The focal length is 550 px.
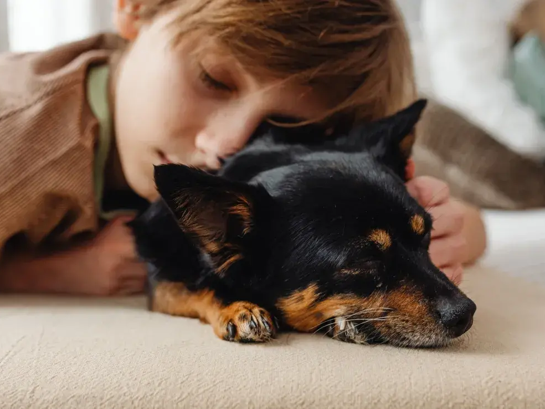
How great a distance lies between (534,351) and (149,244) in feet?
2.35

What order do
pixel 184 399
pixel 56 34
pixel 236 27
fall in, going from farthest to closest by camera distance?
1. pixel 56 34
2. pixel 236 27
3. pixel 184 399

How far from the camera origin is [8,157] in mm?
1221

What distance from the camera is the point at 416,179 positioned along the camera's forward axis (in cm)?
127

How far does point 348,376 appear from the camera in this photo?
710 millimetres

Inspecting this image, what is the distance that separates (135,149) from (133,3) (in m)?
0.40

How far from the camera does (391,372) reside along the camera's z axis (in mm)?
724

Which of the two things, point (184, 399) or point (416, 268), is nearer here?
point (184, 399)

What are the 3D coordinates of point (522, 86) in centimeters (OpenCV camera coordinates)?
(111, -52, 248)

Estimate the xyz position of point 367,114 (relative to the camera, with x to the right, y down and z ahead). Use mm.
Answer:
(238, -224, 1387)

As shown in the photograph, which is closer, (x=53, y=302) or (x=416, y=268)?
(x=416, y=268)

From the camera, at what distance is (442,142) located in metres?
2.37

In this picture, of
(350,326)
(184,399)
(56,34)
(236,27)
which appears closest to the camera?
(184,399)

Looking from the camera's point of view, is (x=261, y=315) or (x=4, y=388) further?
(x=261, y=315)

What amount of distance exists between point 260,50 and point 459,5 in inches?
72.2

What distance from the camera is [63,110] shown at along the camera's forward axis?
52.6 inches

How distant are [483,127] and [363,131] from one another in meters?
1.47

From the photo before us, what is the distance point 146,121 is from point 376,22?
0.59 metres

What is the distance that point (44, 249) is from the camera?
1.46 meters

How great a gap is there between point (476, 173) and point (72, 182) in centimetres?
167

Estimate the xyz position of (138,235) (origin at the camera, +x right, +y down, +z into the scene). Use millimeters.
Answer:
(-282, 65, 1153)

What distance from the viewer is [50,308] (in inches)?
43.7

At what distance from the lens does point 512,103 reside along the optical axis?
2434mm
